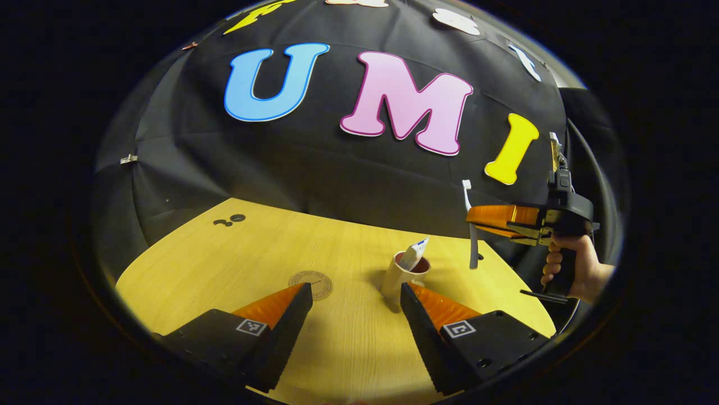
point-to-point distance the round coaster located at (x=312, y=278)–the point at (x=301, y=222) (inches):
10.2
depth reading for the point at (x=293, y=104) (inches):
15.7
depth at the toothpaste located at (x=414, y=256) (inches):
11.0
camera-nearest of the round coaster located at (x=312, y=278) and the point at (x=388, y=238):
round coaster located at (x=312, y=278)
farthest of the point at (x=386, y=223) and the point at (x=330, y=332):
point at (x=386, y=223)
measured depth of the desk located at (x=235, y=253) (inches):
13.7
depth of the cup located at (x=399, y=275) (inches):
11.7
camera distance the point at (x=301, y=222) minus the point at (x=377, y=127) (inches):
4.7
